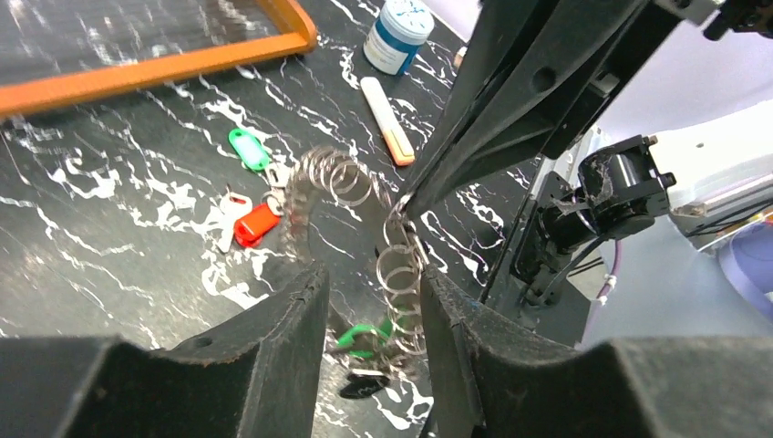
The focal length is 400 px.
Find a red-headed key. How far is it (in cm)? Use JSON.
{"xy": [259, 221], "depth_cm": 33.2}
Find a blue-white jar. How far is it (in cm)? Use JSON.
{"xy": [404, 26], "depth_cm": 44.7}
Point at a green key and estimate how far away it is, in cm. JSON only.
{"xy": [248, 146], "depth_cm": 36.3}
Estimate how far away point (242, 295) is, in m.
0.31
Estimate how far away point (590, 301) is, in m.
0.48
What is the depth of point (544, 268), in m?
0.45
